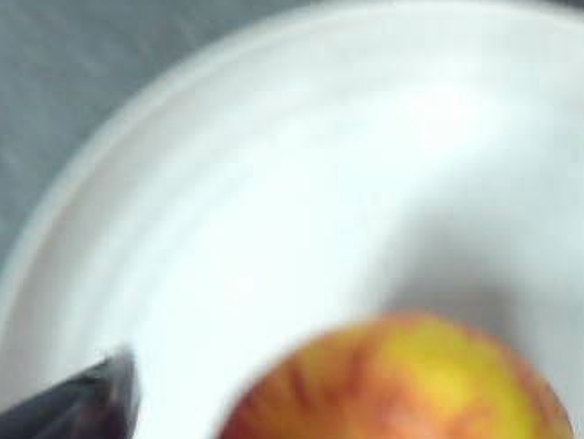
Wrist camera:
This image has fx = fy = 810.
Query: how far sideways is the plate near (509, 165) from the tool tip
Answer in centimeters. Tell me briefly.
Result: Probably 2.4 cm right.
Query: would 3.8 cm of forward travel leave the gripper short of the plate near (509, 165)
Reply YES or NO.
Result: YES
